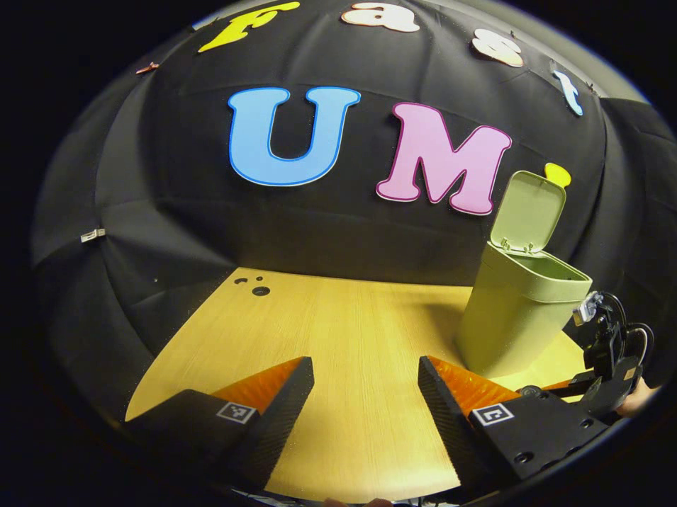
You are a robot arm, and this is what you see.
How distant is the wooden table located at (348, 331) from pixel (312, 98) (cm)? 62.9 centimeters
What is the distance between the camera and the wooden table located at (348, 331) (cm)? 50.5 centimeters
Would you say pixel (344, 180) sits under 40 centimeters away from the camera? No
Give the depth of pixel (244, 399) relative to the camera. Report lengths in cm. 8.6 centimeters
At what distance from the camera does pixel (312, 98) appear (cm)? 40.7 centimeters
Let me know the depth of pixel (454, 107). Report lengths in cm. 41.0 centimeters
camera to pixel (451, 406) distance pls
Report lengths in cm. 7.2 centimeters
For my depth test, please say which of pixel (371, 344) and pixel (449, 260) is the farther object. Pixel (449, 260)
